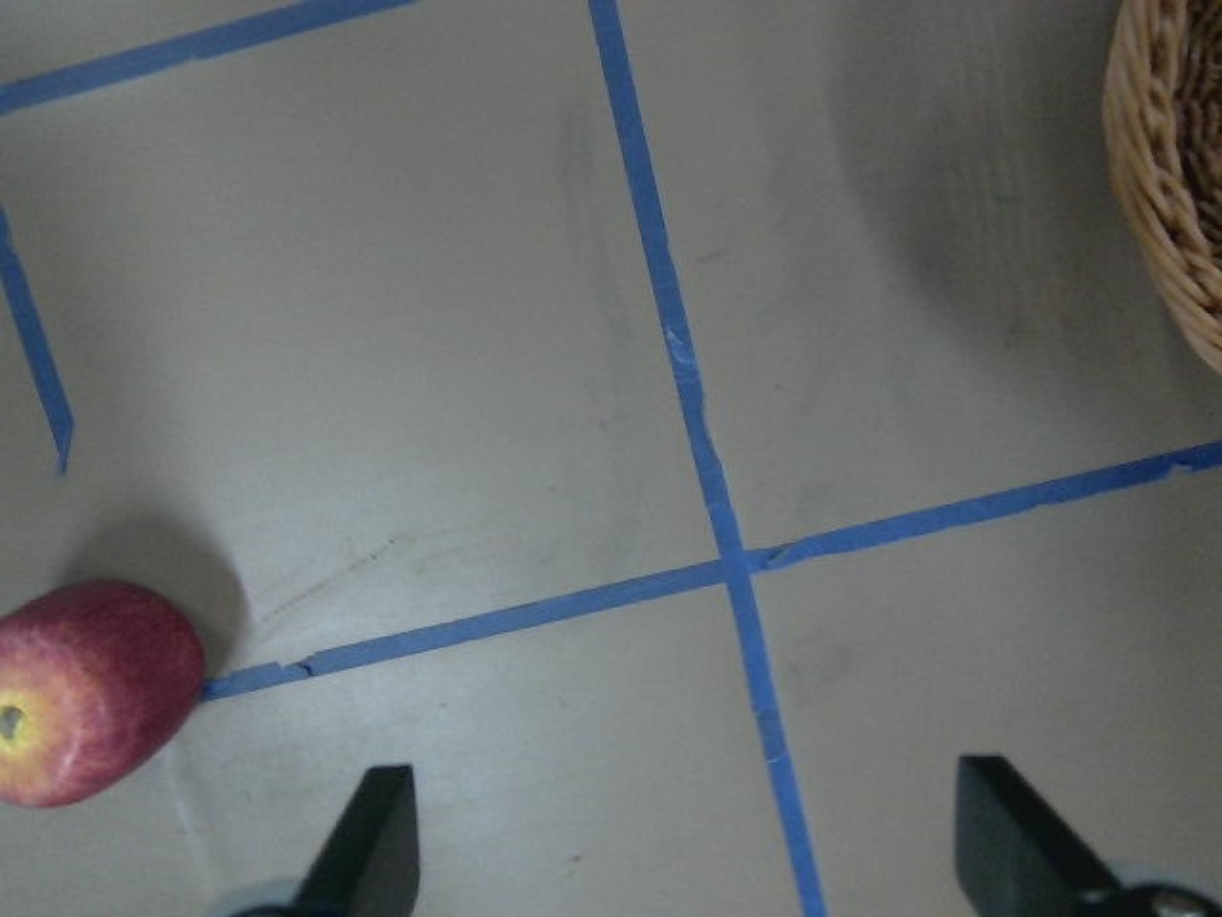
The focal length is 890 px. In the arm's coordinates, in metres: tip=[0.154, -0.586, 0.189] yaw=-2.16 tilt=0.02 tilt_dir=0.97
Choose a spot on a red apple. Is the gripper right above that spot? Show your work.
Red apple: at (100, 658)
Spot straight below the gripper: (655, 551)
Offset right in the picture ≈ -0.198 m
Offset up in the picture ≈ -0.025 m
Picture right, in the arm's axes = (cos(yaw), sin(yaw)) = (cos(-2.16), sin(-2.16)) = (-0.556, -0.831)
Picture up, in the arm's axes = (-sin(yaw), cos(yaw)) = (0.831, -0.556)
Move = offset right × picture right + offset up × picture up = -0.198 × (-0.556, -0.831) + (-0.025) × (0.831, -0.556) = (0.089, 0.178) m
New position = tip + move = (0.154, -0.586) + (0.089, 0.178) = (0.243, -0.408) m
Distance to move = √(0.089² + 0.178²) = 0.199 m
Lined up (within 0.02 m)? 0.199 ≥ 0.02, so no
